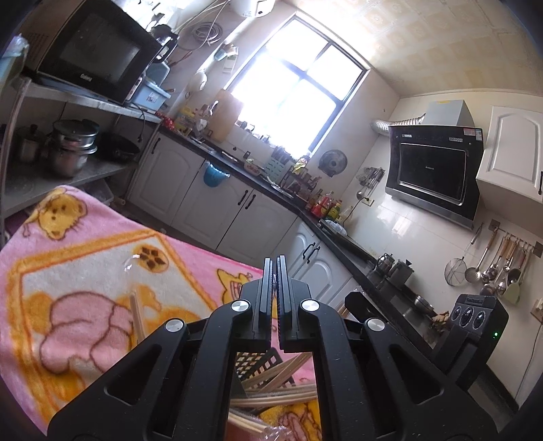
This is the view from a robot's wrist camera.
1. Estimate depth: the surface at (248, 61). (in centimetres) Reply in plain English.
The estimated depth of the surface at (248, 61) from the camera is 171.9 cm.
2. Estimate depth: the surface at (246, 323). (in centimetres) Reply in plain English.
The estimated depth of the surface at (246, 323) from the camera is 7.5 cm.
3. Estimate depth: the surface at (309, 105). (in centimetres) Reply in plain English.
The estimated depth of the surface at (309, 105) from the camera is 201.0 cm.
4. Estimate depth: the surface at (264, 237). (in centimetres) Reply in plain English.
The estimated depth of the surface at (264, 237) from the camera is 162.9 cm.
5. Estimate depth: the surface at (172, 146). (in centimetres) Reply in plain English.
The estimated depth of the surface at (172, 146) from the camera is 128.9 cm.
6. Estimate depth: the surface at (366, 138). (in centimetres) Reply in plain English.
The estimated depth of the surface at (366, 138) from the camera is 209.1 cm.
